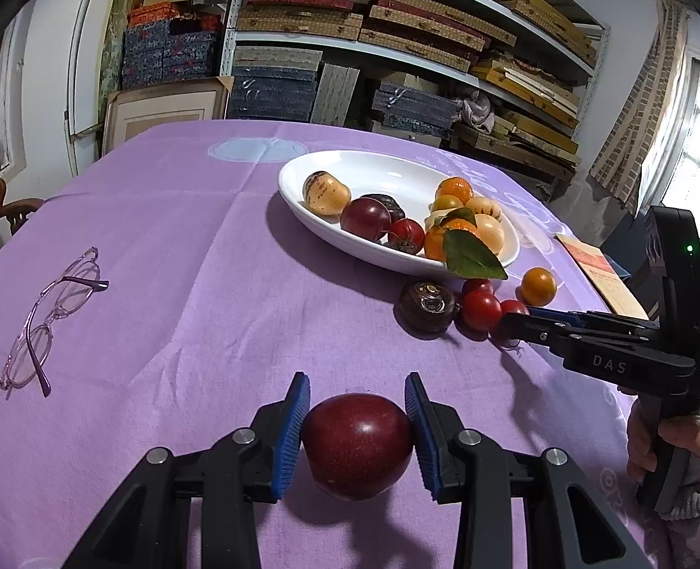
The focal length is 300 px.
<question>what depth is the plum at column 357, row 444 at</question>
<answer>84 millimetres</answer>
<question>How far is the spot at pixel column 564, row 336 from me, looking through this camera?</question>
<answer>145 millimetres</answer>
<question>Distance from camera: which is greater, the spot at pixel column 158, row 451 or the spot at pixel column 249, row 161?</question>
<answer>the spot at pixel column 249, row 161</answer>
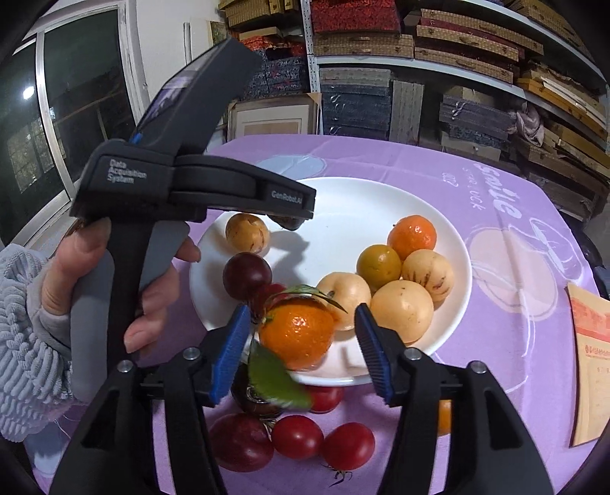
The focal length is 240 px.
<question>what depth is the leafy tangerine at column 297, row 335 at</question>
<answer>124 millimetres</answer>
<question>How far is the plum at column 247, row 274 from me, looking through this camera?</question>
<answer>176 millimetres</answer>
<question>Distance from camera: which is greater, the spot at pixel column 340, row 417 or the speckled fruit at column 247, row 232?</question>
<answer>the speckled fruit at column 247, row 232</answer>
